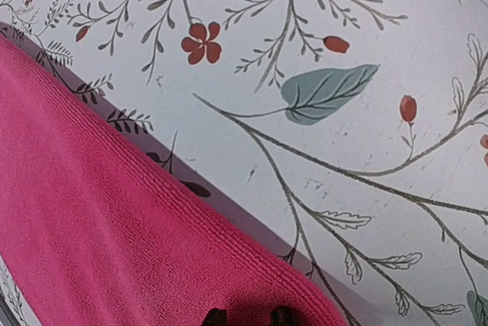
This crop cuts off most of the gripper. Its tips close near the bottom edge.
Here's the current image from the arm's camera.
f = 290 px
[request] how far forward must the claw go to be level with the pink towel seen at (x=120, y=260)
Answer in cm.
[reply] 2.5 cm
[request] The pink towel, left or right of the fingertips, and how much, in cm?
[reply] left 5.5 cm
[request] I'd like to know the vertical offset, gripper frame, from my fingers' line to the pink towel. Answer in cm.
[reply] up 0.2 cm
